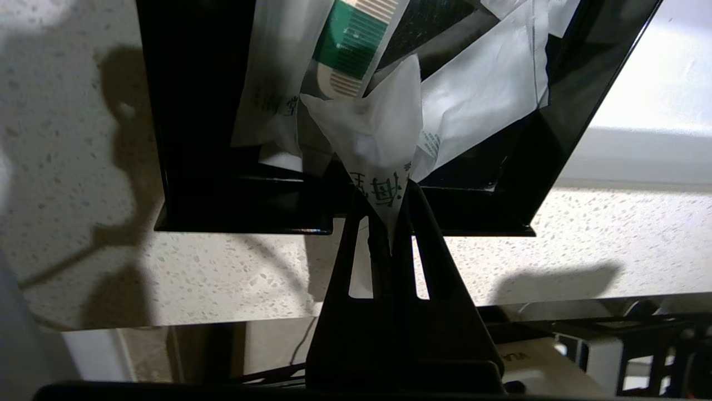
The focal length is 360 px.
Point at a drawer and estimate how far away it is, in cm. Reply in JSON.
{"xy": [195, 166], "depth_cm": 20.1}
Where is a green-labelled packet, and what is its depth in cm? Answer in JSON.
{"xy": [350, 39], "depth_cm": 17.4}
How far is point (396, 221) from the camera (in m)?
0.114
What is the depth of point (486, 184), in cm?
24.7
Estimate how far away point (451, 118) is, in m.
0.194
